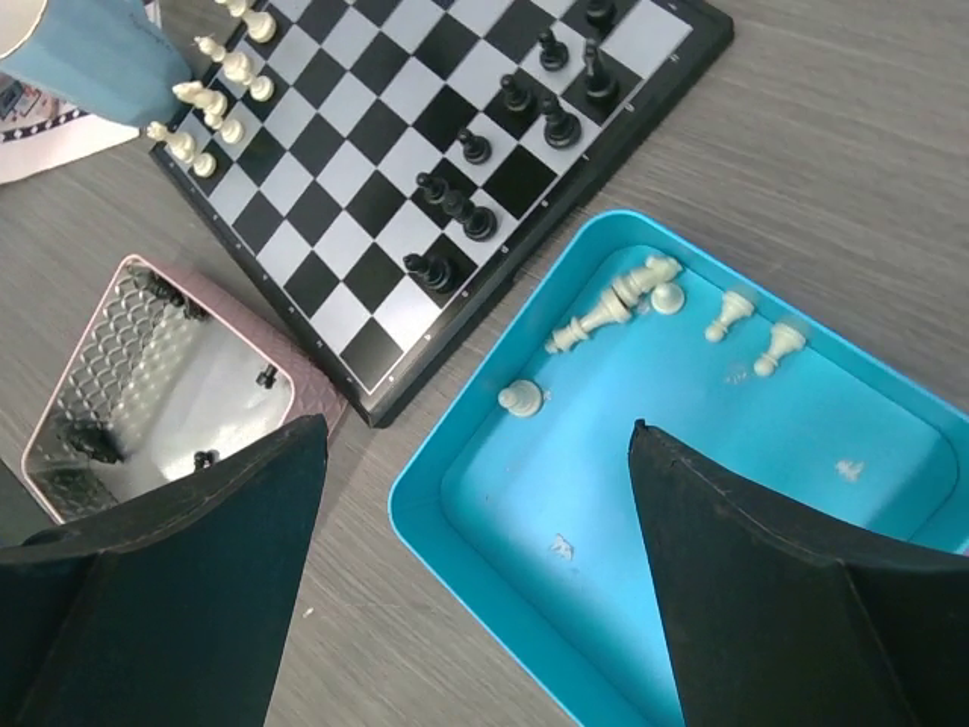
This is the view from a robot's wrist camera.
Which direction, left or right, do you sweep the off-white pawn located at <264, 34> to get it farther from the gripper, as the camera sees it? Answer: left
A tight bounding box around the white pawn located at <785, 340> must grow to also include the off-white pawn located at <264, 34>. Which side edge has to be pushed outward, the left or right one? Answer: left
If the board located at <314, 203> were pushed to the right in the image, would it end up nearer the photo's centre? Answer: yes
